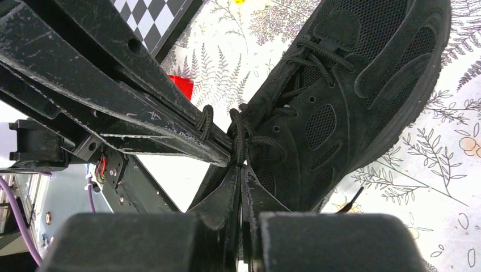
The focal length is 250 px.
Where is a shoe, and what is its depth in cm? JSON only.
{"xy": [343, 93], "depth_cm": 15.7}
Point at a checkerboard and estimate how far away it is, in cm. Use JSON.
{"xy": [157, 18], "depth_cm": 37.3}
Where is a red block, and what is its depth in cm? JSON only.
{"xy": [182, 80], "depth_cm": 33.7}
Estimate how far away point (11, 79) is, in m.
0.11
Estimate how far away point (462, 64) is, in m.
0.17
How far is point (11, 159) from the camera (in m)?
0.36
